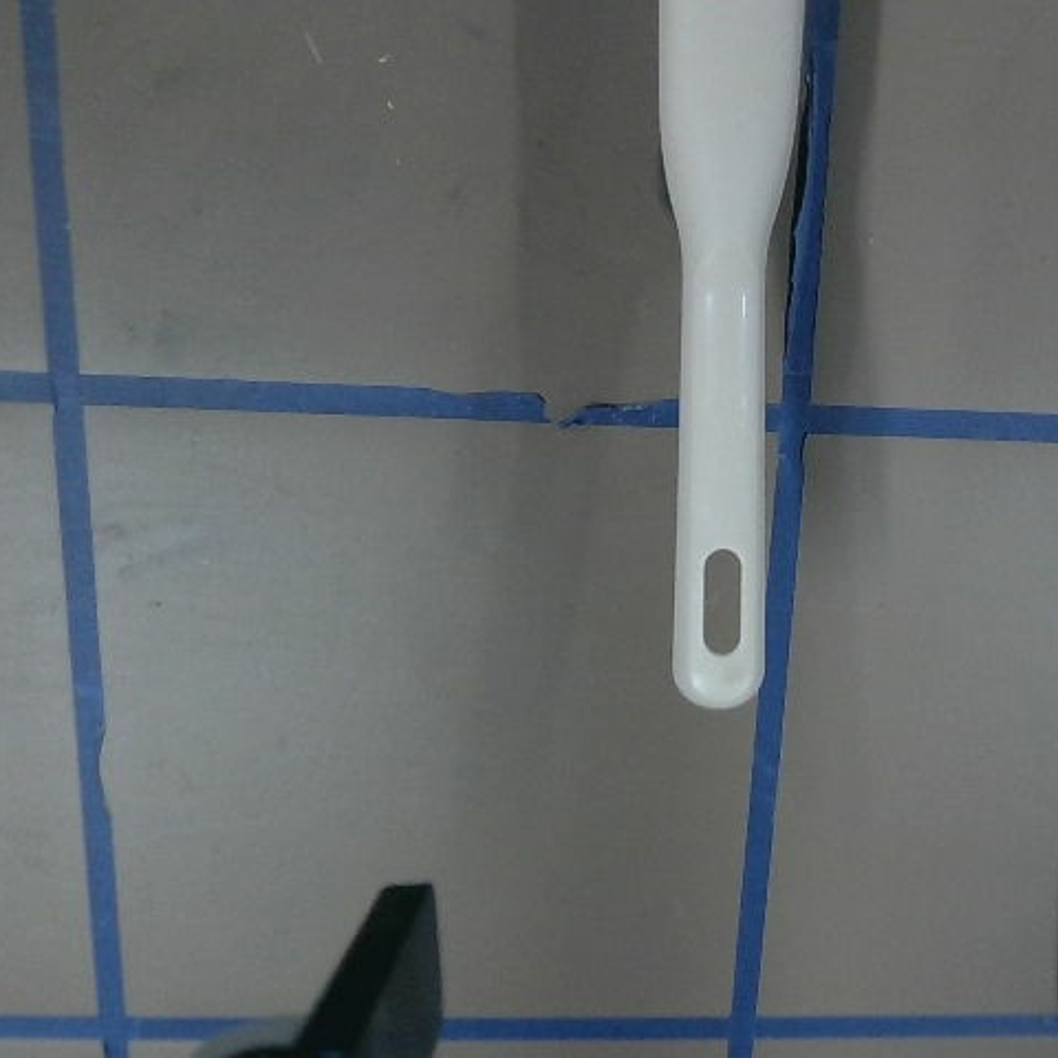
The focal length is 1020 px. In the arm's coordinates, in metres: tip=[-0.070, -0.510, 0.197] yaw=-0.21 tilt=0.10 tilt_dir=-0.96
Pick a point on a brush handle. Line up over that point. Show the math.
Brush handle: at (732, 54)
Going straight down, the gripper lands at: (683, 678)
Offset right in the picture ≈ 0.019 m
Offset up in the picture ≈ 0.162 m
Picture right, in the arm's axes = (cos(yaw), sin(yaw)) = (cos(-0.21), sin(-0.21)) = (0.978, -0.208)
Picture up, in the arm's axes = (-sin(yaw), cos(yaw)) = (0.208, 0.978)
Move = offset right × picture right + offset up × picture up = 0.019 × (0.978, -0.208) + 0.162 × (0.208, 0.978) = (0.052, 0.154) m
Goal = tip + move = (-0.070, -0.510) + (0.052, 0.154) = (-0.018, -0.356) m
Length of the move = √(0.052² + 0.154²) = 0.163 m
Already lined up (within 0.02 m)? 0.163 ≥ 0.02, so no
